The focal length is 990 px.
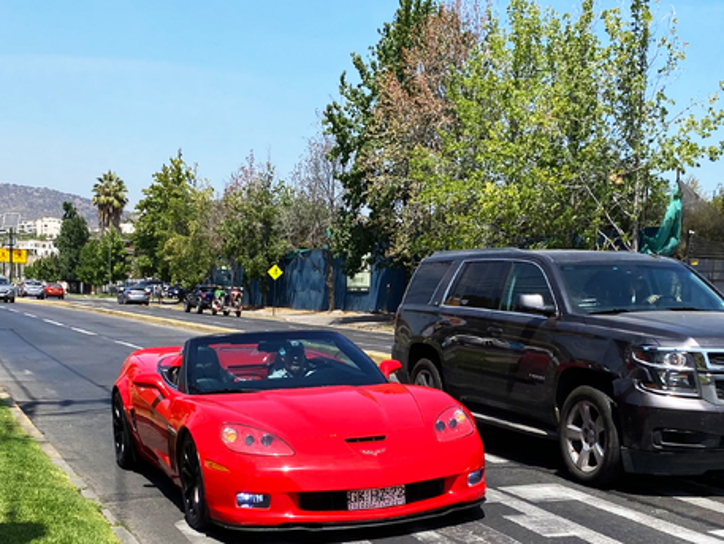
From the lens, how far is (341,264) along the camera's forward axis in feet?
178

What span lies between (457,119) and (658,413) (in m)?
29.6

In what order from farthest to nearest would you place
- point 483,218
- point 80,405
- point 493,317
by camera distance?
1. point 483,218
2. point 80,405
3. point 493,317

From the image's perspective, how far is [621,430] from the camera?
757 centimetres

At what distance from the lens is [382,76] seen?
40320 millimetres

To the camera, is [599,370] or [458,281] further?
[458,281]

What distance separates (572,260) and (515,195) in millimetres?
16097

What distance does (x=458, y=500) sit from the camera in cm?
634

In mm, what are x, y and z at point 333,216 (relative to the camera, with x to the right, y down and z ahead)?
(-1586, -3076, 54982)

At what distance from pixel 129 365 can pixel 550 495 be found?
4.05m

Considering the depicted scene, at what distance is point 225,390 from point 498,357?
300 centimetres

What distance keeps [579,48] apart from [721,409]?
19485 millimetres

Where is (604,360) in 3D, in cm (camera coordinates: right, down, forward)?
(191, 70, 782)

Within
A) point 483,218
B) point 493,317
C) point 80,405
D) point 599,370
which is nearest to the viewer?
point 599,370

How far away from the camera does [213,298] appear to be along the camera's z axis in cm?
5402

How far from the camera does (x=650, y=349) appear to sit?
747 cm

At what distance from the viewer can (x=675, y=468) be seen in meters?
7.30

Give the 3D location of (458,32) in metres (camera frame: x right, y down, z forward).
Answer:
(3.60, -8.92, 37.20)

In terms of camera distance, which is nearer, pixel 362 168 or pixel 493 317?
pixel 493 317

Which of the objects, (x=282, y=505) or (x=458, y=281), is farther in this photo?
(x=458, y=281)

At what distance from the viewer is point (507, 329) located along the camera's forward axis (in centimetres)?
907

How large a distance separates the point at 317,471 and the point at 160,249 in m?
72.8

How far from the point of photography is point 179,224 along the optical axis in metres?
76.3
